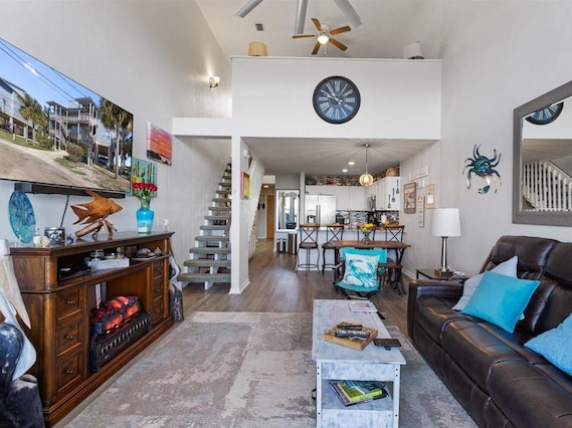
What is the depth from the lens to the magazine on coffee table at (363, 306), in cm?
262.9
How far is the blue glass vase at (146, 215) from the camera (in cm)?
314.1
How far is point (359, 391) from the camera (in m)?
1.822
